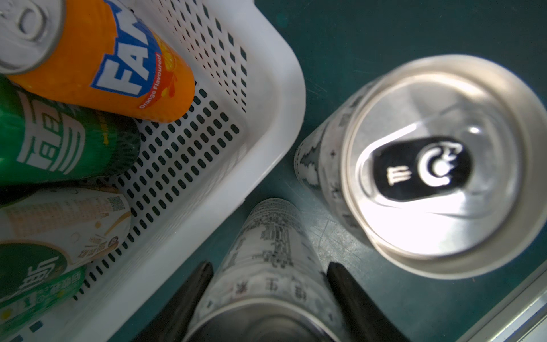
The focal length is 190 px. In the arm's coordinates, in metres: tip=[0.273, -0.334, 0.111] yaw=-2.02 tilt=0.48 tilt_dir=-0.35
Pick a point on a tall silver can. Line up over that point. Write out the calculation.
Tall silver can: at (266, 299)
Where the gripper would land: (275, 219)
Offset right in the image ~ 0.001 m
Offset up in the image ~ 0.015 m (as if seen from straight overhead; perspective puts the point's pixel below the landing spot)
Image right, in the arm's axes = (cos(yaw), sin(yaw)) = (cos(-2.02), sin(-2.02)) = (-0.434, -0.901)
Image up, in the arm's axes = (-sin(yaw), cos(yaw)) = (0.901, -0.434)
Move = offset right * image right + offset up * image up = 0.001 * (-0.434, -0.901) + 0.015 * (0.901, -0.434) = (0.013, -0.007) m
New position = tip + move = (0.273, -0.334) + (0.013, -0.007) = (0.286, -0.341) m
Distance to move = sqrt(0.013**2 + (-0.007)**2) = 0.015 m
Lined up before moving (within 0.02 m)? 0.015 < 0.02, so yes
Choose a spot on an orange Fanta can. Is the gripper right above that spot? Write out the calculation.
Orange Fanta can: at (82, 54)
Where the gripper would land: (275, 219)
Offset right in the image ~ -0.088 m
Offset up in the image ~ 0.099 m
Image right, in the arm's axes = (cos(yaw), sin(yaw)) = (cos(-2.02), sin(-2.02)) = (-0.434, -0.901)
Image up, in the arm's axes = (-sin(yaw), cos(yaw)) = (0.901, -0.434)
Move = offset right * image right + offset up * image up = -0.088 * (-0.434, -0.901) + 0.099 * (0.901, -0.434) = (0.127, 0.036) m
New position = tip + move = (0.273, -0.334) + (0.127, 0.036) = (0.400, -0.298) m
Distance to move = sqrt(0.127**2 + 0.036**2) = 0.132 m
Lined up (within 0.02 m)? 0.132 >= 0.02, so no
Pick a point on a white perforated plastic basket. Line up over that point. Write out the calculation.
White perforated plastic basket: at (208, 156)
Where the gripper would land: (275, 219)
Offset right in the image ~ -0.069 m
Offset up in the image ~ 0.061 m
Image right, in the arm's axes = (cos(yaw), sin(yaw)) = (cos(-2.02), sin(-2.02)) = (-0.434, -0.901)
Image up, in the arm's axes = (-sin(yaw), cos(yaw)) = (0.901, -0.434)
Move = offset right * image right + offset up * image up = -0.069 * (-0.434, -0.901) + 0.061 * (0.901, -0.434) = (0.085, 0.036) m
New position = tip + move = (0.273, -0.334) + (0.085, 0.036) = (0.358, -0.298) m
Distance to move = sqrt(0.085**2 + 0.036**2) = 0.092 m
Lined up before moving (within 0.02 m)? 0.092 >= 0.02, so no
